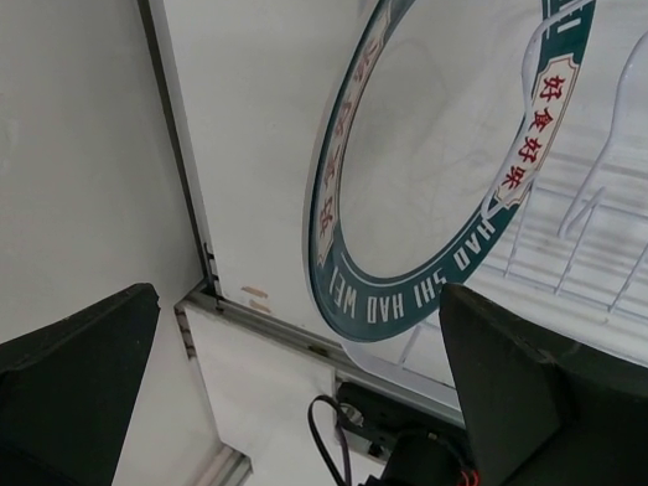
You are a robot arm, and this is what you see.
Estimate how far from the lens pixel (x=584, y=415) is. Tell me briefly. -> Estimated at 0.073 m.
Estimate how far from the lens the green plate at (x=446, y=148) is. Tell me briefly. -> Estimated at 0.297 m.
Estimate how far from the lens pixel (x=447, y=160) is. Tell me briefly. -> Estimated at 0.301 m.
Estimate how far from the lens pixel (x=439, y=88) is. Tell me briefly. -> Estimated at 0.280 m.
